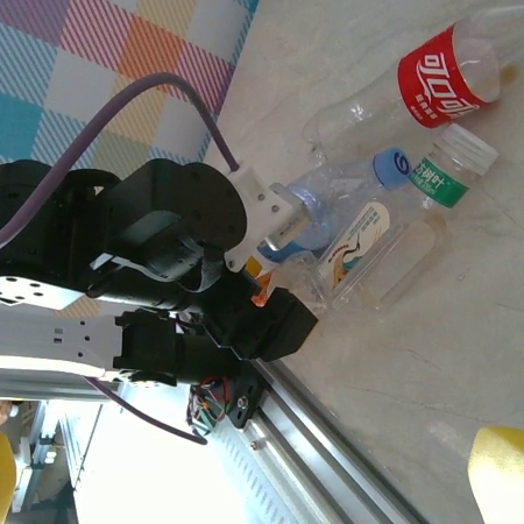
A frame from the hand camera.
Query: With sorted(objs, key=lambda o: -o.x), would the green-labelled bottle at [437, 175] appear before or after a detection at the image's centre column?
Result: before
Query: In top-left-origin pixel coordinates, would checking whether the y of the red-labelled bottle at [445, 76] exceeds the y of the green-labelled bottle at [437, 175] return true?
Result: no
